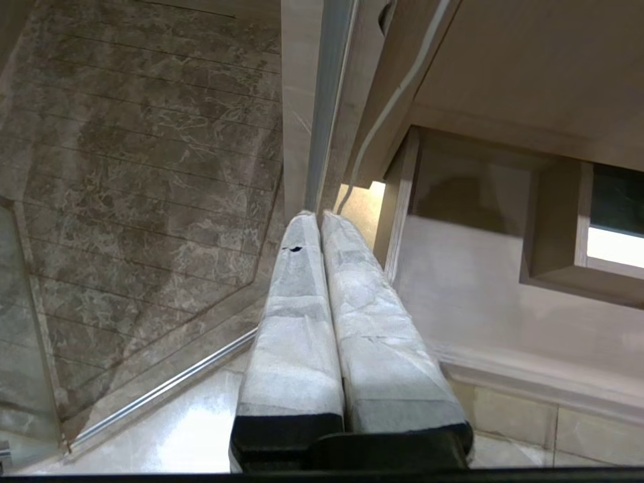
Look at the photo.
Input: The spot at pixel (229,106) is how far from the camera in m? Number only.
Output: 1.027
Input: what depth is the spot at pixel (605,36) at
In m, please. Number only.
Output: 0.457
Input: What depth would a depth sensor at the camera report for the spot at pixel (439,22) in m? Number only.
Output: 0.464
